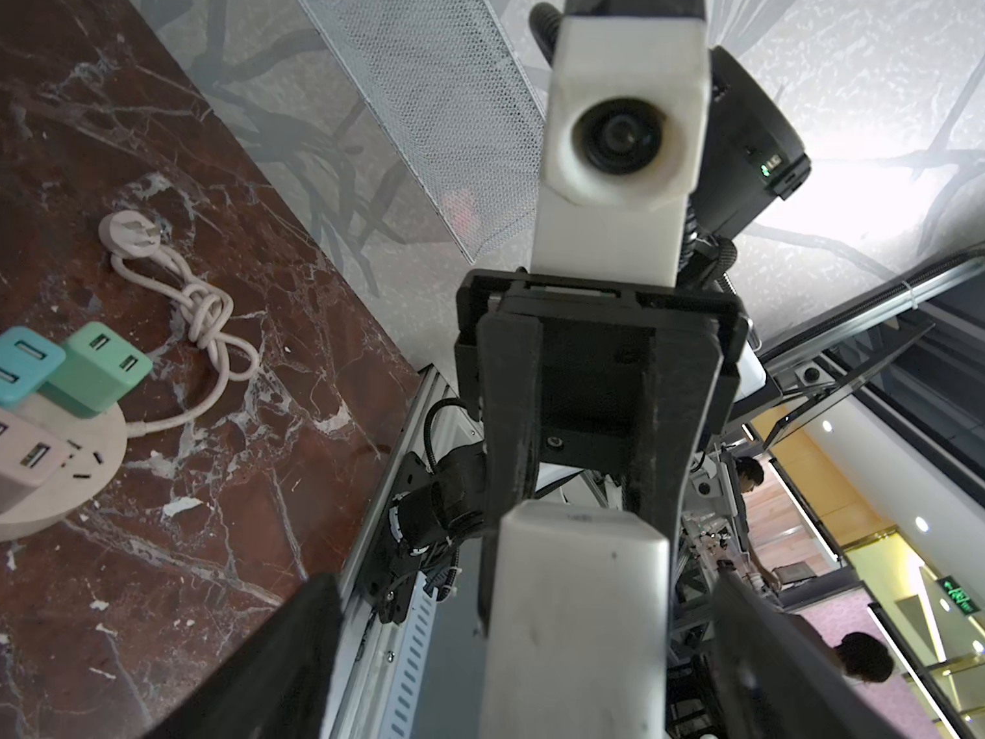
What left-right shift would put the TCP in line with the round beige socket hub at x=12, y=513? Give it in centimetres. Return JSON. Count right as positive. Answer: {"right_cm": -27.6}
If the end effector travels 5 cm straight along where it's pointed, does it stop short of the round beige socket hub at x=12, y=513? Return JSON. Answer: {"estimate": true}
